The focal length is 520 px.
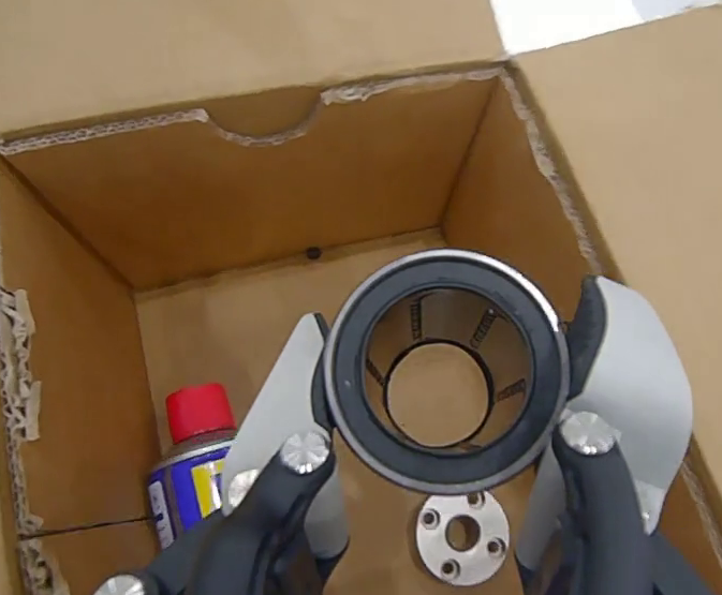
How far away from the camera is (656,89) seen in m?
0.225

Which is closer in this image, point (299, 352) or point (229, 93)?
point (299, 352)

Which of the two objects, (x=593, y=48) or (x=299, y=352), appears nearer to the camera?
(x=299, y=352)

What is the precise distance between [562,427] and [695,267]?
0.514 ft

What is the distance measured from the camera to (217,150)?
0.248 m

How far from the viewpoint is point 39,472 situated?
0.184 m

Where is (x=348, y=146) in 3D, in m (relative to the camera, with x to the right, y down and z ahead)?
(-0.007, -0.076, 0.269)

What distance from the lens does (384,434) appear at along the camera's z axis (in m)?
0.099

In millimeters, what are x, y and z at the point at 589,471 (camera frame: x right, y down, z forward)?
(36, 28, 76)

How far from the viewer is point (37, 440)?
188mm

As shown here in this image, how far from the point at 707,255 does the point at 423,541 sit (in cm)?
20.8

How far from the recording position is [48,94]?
21.9 centimetres

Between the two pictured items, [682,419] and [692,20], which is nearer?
[682,419]

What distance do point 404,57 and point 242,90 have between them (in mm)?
74

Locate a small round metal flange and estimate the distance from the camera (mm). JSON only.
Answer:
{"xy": [457, 536], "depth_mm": 286}

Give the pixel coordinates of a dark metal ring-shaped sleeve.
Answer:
(445, 377)

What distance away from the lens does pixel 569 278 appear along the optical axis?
0.228 meters

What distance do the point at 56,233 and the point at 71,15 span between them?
0.309ft

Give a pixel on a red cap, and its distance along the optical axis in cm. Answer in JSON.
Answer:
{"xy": [201, 412], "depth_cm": 28.1}

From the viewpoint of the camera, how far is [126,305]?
33.1 centimetres
